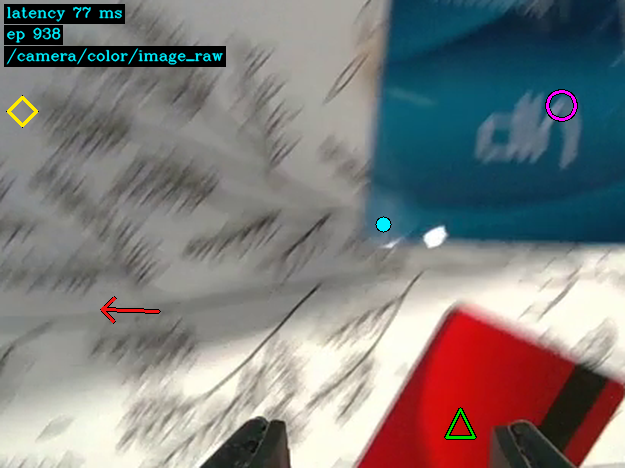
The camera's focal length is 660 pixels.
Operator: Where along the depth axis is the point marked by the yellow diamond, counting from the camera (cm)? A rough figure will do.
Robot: 11 cm
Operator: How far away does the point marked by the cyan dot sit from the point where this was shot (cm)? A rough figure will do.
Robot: 13 cm
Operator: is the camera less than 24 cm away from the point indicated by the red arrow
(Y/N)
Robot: Y
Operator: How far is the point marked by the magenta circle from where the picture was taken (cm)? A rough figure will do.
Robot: 12 cm
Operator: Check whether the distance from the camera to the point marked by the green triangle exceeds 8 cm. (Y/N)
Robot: Y
